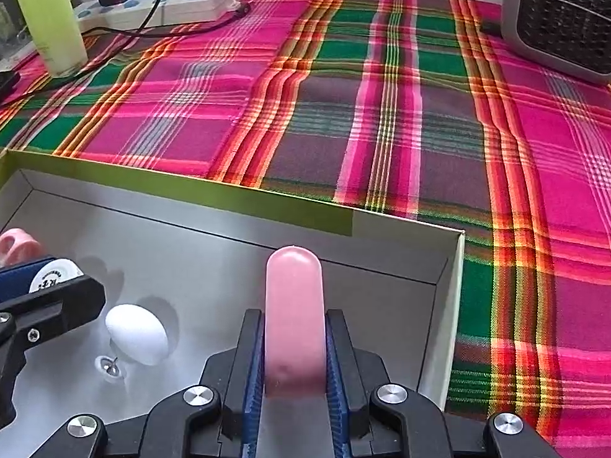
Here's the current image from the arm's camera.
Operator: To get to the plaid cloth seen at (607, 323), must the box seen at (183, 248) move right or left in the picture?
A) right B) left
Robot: A)
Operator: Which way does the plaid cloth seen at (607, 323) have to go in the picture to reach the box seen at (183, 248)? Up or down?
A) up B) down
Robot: A)
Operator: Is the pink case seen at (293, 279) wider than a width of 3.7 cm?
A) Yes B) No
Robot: B)
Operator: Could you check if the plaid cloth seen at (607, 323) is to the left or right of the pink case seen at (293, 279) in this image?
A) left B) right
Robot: B)
